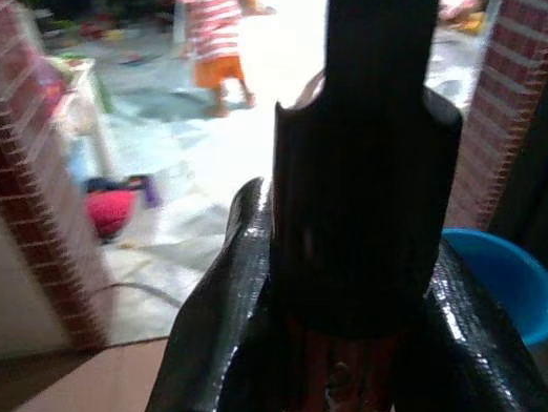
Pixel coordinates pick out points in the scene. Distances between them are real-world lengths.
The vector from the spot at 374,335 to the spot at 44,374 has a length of 106 centimetres.
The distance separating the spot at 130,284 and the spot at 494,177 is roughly 91 centimetres.
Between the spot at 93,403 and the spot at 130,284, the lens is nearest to the spot at 93,403.
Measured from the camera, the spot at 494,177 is 90 centimetres away.
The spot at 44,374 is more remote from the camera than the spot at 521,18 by 16 centimetres.
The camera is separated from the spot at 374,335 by 6 centimetres.
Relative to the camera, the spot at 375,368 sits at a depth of 6 centimetres.
